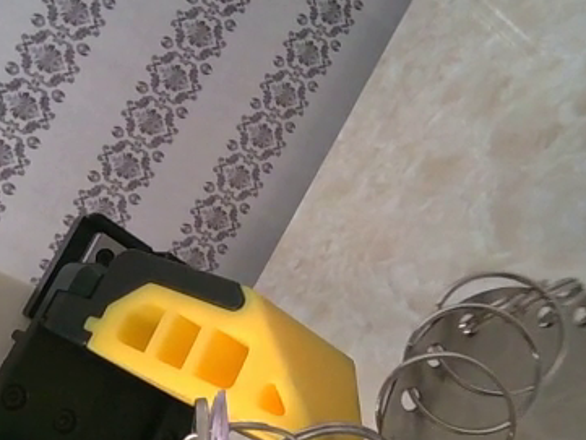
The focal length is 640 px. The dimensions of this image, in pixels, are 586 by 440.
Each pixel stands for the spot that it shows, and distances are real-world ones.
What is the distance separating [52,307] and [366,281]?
0.487m

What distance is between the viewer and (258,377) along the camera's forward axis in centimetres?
11.7

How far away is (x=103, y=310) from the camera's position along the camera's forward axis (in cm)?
14.2

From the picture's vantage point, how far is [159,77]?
2.516 feet

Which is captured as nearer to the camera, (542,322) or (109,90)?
(542,322)

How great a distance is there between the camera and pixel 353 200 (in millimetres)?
716

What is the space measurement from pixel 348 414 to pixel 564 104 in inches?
18.96

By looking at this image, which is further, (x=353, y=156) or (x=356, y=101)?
(x=356, y=101)

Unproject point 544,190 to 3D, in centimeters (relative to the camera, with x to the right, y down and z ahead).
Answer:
(18.6, -2.0, 50.7)

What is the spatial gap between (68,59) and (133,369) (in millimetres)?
664

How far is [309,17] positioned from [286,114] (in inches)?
4.83

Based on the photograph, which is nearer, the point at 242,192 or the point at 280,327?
the point at 280,327

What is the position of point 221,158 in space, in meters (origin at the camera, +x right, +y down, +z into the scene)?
(-0.091, -0.077, 0.813)

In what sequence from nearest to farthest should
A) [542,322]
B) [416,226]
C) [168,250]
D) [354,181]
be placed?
[542,322] → [416,226] → [354,181] → [168,250]

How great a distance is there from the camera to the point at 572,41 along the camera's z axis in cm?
57.0

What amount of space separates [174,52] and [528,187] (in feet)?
1.454

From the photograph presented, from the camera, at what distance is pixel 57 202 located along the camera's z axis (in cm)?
72.8

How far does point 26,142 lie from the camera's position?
0.706 m

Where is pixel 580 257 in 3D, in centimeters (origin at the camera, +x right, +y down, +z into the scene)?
(18.9, 2.6, 44.9)

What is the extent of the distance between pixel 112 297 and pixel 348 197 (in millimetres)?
594

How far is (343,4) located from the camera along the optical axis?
33.90 inches

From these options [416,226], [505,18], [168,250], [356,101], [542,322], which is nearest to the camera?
[542,322]

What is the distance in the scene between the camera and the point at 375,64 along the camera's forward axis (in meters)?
0.876
